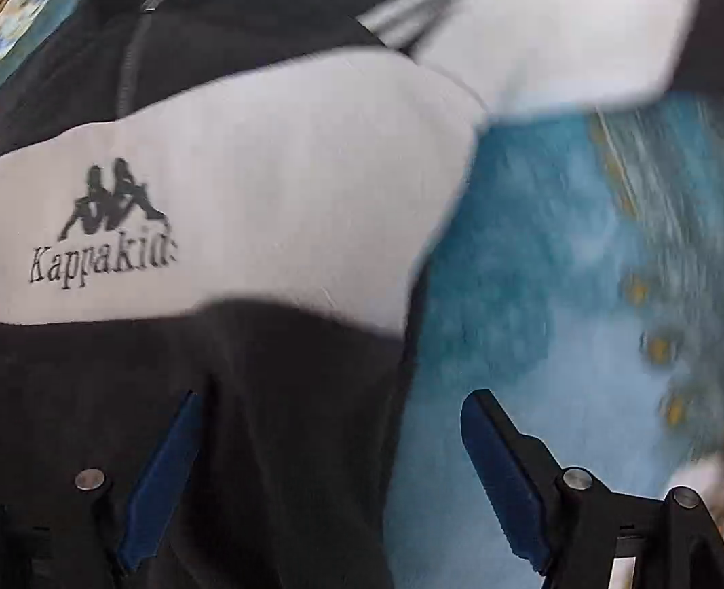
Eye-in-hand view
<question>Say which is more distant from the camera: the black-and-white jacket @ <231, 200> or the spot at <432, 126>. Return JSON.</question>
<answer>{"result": "black-and-white jacket @ <231, 200>"}</answer>
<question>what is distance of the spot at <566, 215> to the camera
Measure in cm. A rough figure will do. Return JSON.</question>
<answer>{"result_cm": 16}</answer>
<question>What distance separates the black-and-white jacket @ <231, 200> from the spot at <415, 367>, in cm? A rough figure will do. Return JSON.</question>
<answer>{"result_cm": 11}</answer>
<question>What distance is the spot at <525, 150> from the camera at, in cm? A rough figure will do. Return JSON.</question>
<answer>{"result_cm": 17}</answer>
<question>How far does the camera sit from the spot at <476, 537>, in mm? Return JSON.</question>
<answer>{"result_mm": 141}</answer>
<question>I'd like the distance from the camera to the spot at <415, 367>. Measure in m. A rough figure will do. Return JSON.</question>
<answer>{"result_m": 0.16}</answer>
